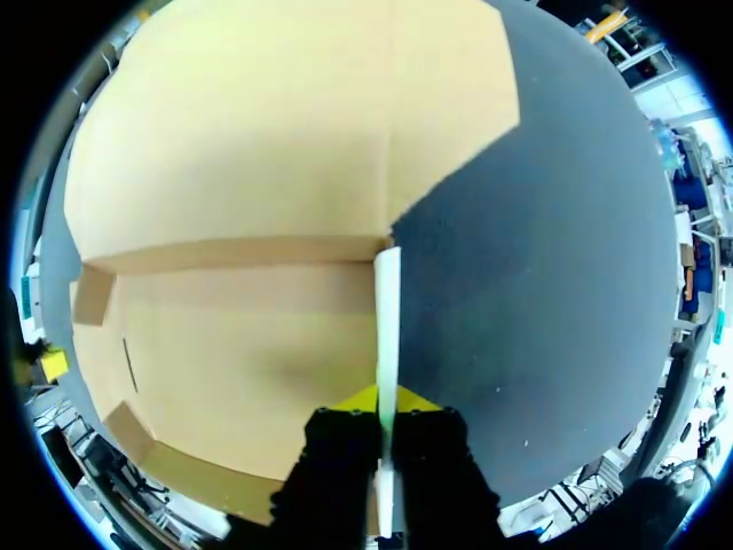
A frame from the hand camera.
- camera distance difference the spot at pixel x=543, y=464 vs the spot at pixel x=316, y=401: 2.6 cm
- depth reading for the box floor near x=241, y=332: 10.0 cm
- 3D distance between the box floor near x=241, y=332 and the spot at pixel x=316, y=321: 3.9 cm
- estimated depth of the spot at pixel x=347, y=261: 10.1 cm
